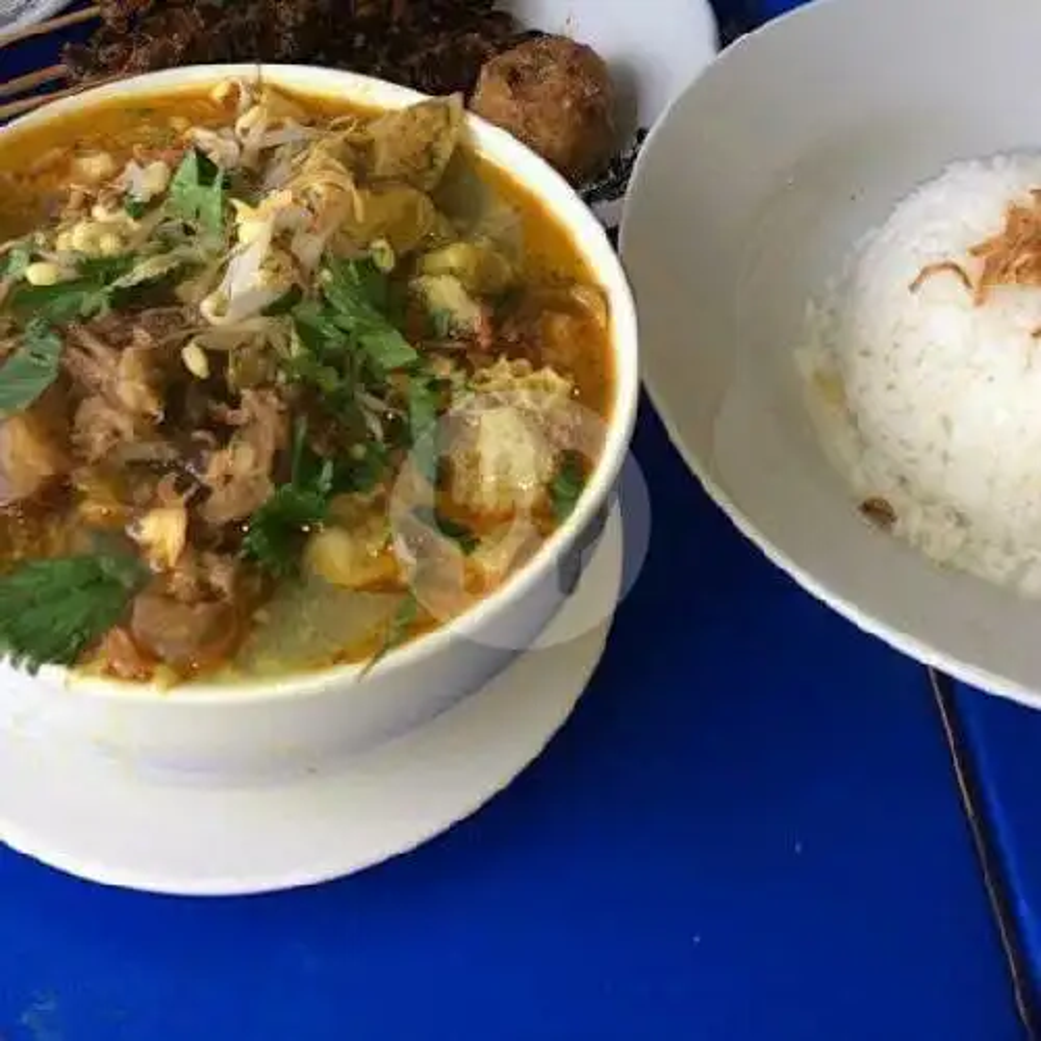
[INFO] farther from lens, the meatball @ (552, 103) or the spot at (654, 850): the meatball @ (552, 103)
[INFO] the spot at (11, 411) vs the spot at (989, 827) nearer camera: the spot at (11, 411)
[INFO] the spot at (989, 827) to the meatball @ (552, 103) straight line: 230mm
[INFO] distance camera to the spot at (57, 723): 460mm
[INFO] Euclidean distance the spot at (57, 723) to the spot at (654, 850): 139mm
